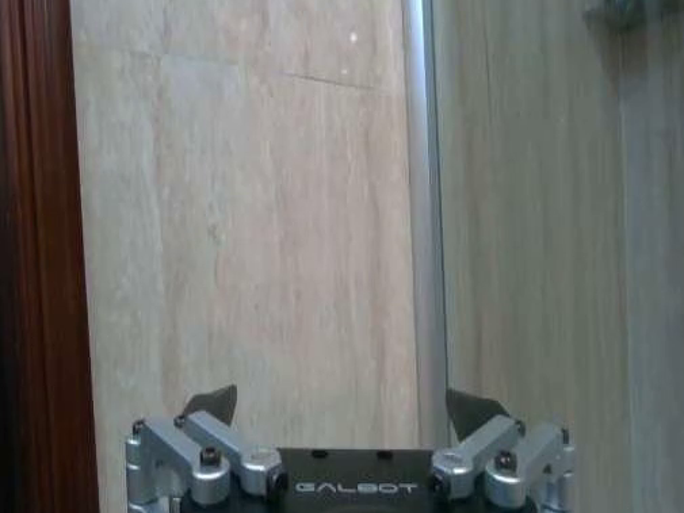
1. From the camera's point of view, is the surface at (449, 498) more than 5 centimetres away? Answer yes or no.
yes
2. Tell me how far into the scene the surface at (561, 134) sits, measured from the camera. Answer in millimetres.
about 672 millimetres
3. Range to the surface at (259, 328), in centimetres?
about 58 centimetres
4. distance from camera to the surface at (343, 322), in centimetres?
about 66 centimetres
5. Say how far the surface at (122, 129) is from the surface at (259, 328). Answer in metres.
about 0.24 metres
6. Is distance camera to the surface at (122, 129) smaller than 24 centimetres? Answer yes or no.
no
